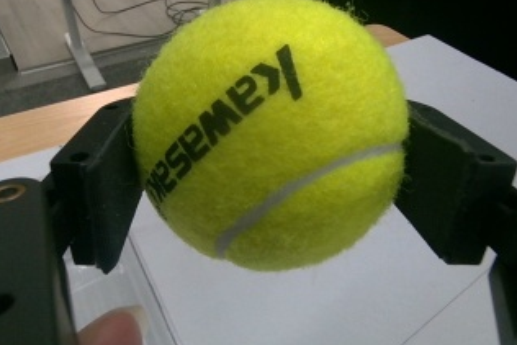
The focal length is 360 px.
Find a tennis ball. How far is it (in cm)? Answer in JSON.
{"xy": [270, 126], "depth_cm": 7.3}
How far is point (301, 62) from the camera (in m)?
0.073
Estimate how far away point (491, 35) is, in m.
1.107
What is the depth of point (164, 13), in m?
2.213
